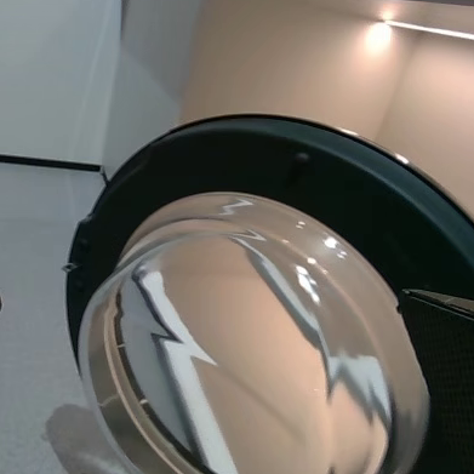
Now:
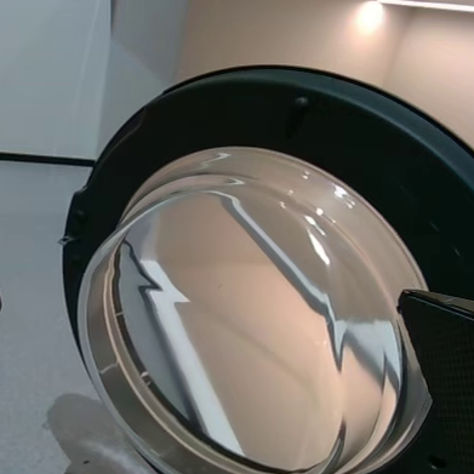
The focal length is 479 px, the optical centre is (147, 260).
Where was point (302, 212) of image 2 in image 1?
[294, 261]
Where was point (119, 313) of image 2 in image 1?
[121, 345]
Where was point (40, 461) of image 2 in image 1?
[38, 472]
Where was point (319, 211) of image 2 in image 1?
[311, 260]
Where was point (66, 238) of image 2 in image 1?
[70, 265]
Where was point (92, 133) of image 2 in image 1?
[99, 141]
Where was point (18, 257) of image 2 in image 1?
[22, 264]
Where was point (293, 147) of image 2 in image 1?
[291, 197]
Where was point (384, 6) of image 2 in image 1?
[393, 28]
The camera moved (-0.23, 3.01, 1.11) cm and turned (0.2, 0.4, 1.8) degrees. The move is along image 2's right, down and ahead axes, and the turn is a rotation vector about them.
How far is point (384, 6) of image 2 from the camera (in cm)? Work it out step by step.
In image 1: (393, 28)
Lens distortion: too large to triangulate
Estimated depth ≈ 90.7 cm
